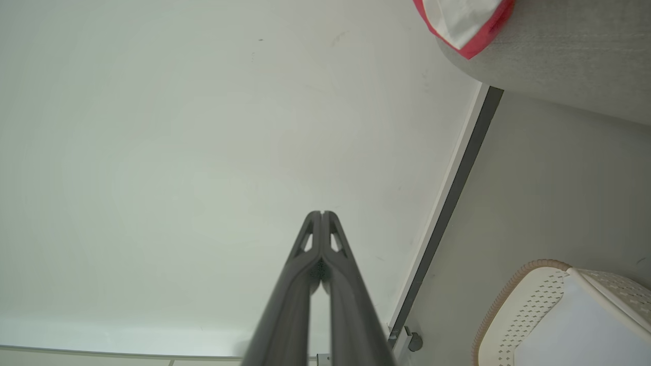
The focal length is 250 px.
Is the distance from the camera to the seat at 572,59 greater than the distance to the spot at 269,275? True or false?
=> False
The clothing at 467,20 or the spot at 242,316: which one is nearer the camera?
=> The clothing at 467,20
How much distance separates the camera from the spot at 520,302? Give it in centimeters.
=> Roughly 40.8 centimetres
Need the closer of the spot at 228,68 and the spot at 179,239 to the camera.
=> The spot at 228,68
